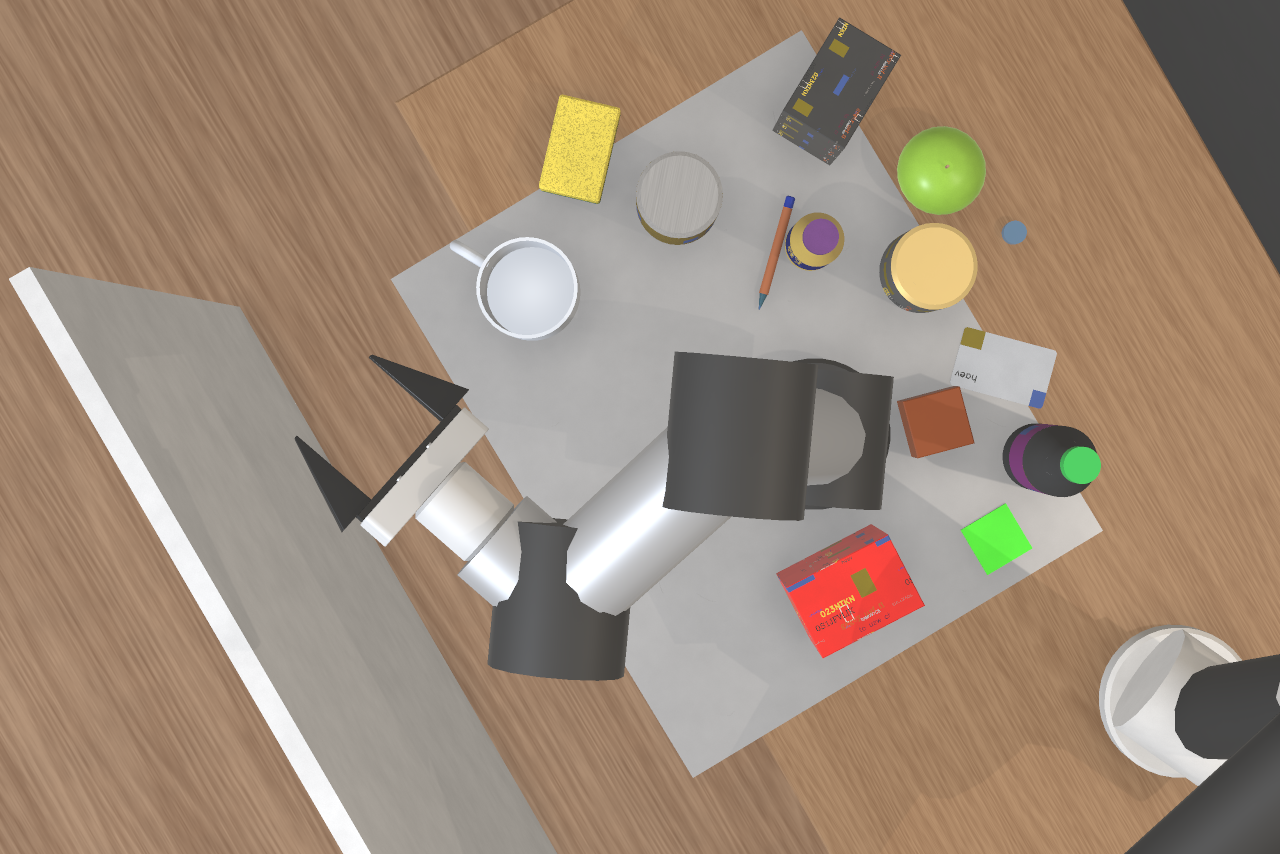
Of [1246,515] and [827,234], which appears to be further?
[1246,515]

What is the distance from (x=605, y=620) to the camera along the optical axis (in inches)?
70.68

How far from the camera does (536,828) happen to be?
306.8cm

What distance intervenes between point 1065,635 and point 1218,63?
574 mm

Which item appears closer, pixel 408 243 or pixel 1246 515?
pixel 1246 515

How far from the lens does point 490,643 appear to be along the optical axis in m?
1.828

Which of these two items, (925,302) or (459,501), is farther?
(925,302)

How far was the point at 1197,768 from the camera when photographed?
2.060 meters

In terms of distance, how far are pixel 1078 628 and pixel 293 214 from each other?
4.300 ft

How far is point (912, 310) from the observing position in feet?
7.099

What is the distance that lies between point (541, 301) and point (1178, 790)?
722 millimetres

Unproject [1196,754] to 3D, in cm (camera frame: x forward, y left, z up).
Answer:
(205.0, -46.6, -27.4)

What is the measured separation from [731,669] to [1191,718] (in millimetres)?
419

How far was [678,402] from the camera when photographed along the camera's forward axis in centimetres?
171.8

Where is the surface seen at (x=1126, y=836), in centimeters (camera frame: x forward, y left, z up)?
(220.5, -43.8, -36.8)

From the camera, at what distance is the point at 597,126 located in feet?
7.087

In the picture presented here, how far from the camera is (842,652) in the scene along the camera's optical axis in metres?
2.202
